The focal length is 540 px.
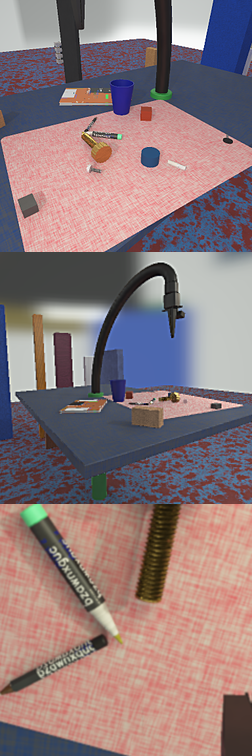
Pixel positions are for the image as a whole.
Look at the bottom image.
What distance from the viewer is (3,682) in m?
0.434

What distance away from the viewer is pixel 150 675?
16.62 inches

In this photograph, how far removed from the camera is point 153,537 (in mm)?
358

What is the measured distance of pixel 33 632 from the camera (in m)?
0.418

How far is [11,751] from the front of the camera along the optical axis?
0.456 metres

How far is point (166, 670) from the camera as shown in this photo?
1.377 feet

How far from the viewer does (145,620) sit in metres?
0.407

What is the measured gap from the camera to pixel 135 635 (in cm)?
41.2

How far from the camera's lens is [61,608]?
0.410m
